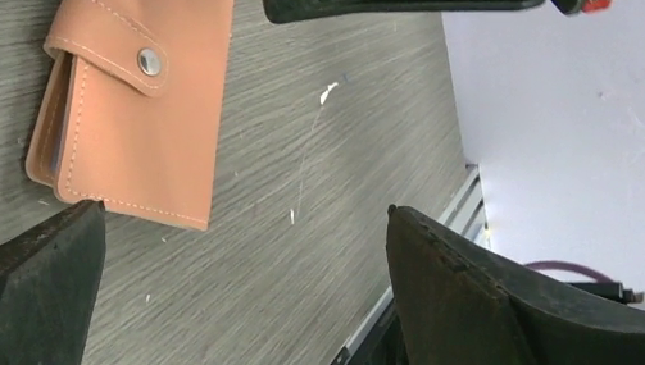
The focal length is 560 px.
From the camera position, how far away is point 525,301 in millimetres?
87

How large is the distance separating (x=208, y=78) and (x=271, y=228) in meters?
0.096

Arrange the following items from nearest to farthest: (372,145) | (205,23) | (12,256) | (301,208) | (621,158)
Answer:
(12,256) → (205,23) → (301,208) → (372,145) → (621,158)

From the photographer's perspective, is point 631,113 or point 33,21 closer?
point 33,21

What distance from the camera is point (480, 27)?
0.587 m

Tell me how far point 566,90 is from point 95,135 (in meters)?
0.530

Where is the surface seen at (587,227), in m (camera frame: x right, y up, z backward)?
(0.283, -0.047, -0.638)

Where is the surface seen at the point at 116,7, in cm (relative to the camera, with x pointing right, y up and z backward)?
(-6.9, 5.9, -17.5)

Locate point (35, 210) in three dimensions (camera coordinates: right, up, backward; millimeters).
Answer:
(-92, -9, -169)

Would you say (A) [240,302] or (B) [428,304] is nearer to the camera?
(B) [428,304]

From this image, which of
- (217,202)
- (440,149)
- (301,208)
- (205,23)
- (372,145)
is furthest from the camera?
(440,149)

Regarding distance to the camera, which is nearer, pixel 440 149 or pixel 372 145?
pixel 372 145

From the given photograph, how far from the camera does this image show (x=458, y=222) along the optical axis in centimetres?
58.1

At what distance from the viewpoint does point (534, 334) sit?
7.7 cm

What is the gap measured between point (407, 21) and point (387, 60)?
0.220 feet

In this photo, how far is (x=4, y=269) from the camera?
0.303 ft

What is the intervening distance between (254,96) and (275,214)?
6.2 cm

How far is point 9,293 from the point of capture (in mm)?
87

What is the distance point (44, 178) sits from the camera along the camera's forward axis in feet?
0.544

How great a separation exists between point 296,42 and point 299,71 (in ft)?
0.055

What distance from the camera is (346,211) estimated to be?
0.365 m

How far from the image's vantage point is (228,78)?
26.2 centimetres
